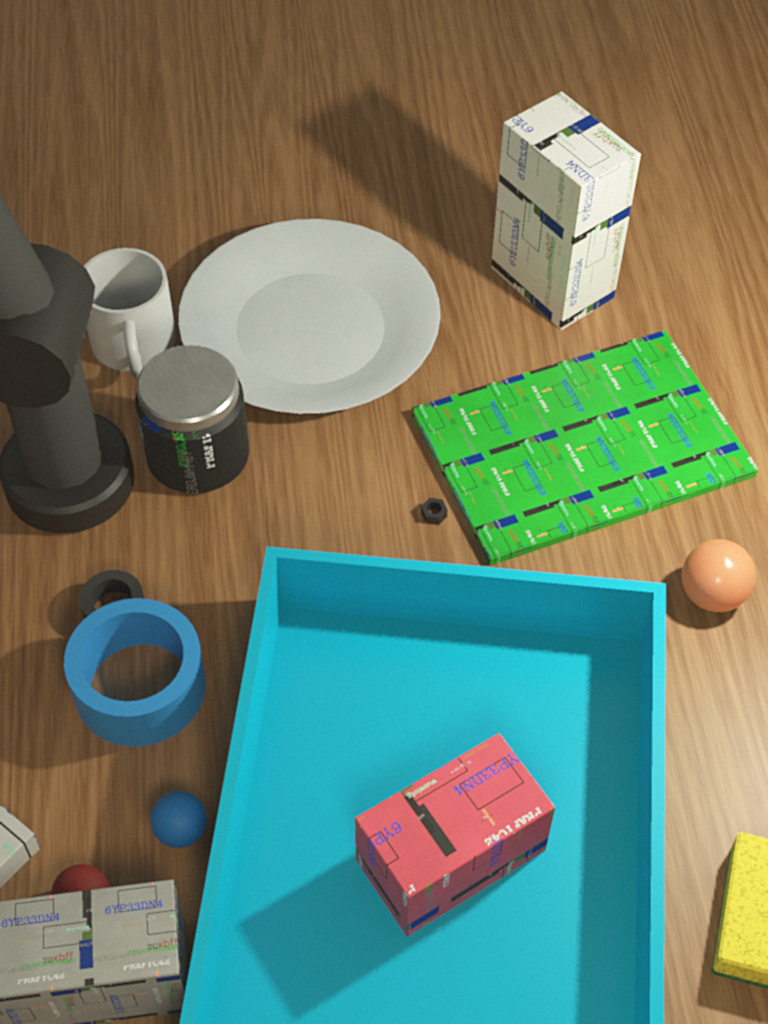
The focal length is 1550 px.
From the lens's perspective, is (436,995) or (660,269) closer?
(436,995)

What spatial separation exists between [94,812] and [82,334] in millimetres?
349

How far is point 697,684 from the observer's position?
46.93 inches

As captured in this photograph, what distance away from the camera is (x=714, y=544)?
1203 millimetres

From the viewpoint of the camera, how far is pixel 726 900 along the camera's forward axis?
1.067m

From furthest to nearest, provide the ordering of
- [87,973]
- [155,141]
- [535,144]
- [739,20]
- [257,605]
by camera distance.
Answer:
[739,20], [155,141], [535,144], [257,605], [87,973]

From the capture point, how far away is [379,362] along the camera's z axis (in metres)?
1.368

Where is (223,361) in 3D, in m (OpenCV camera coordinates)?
(-0.129, -0.121, 1.249)

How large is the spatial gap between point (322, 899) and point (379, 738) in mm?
131

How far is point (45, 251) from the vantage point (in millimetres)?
1129

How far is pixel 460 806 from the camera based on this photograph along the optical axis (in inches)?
41.35

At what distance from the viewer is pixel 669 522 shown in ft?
4.197

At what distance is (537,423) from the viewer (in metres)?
1.325

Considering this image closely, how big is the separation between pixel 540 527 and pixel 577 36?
2.107 ft

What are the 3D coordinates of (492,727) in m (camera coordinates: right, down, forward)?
(0.082, 0.162, 1.167)

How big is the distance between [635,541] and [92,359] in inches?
19.80

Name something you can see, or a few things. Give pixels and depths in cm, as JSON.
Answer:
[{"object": "box", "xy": [453, 833], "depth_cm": 103.9}]

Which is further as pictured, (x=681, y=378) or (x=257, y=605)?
(x=681, y=378)
